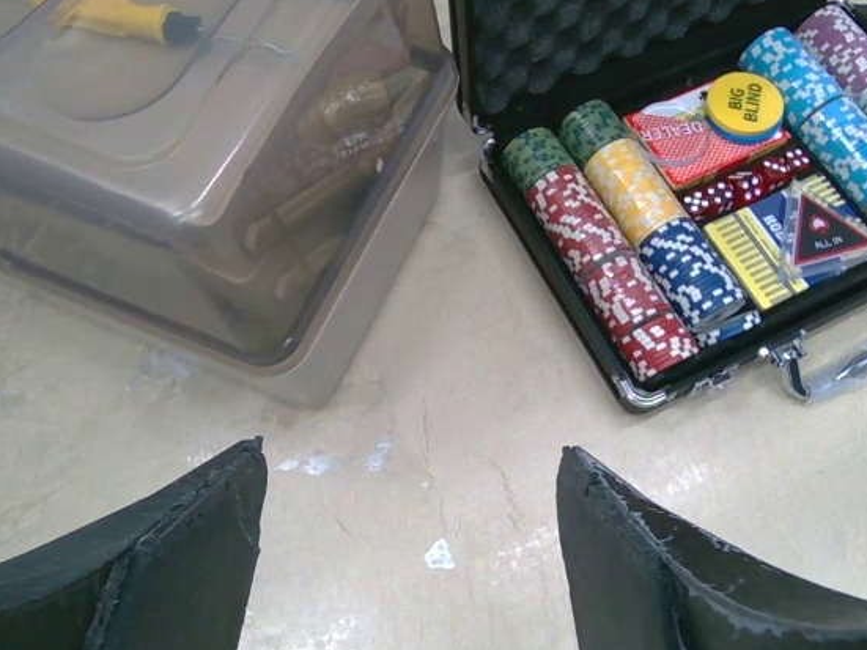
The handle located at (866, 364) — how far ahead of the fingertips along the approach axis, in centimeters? I'd say 18.0 centimeters.
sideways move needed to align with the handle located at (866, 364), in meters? I'd say 0.261 meters to the right.
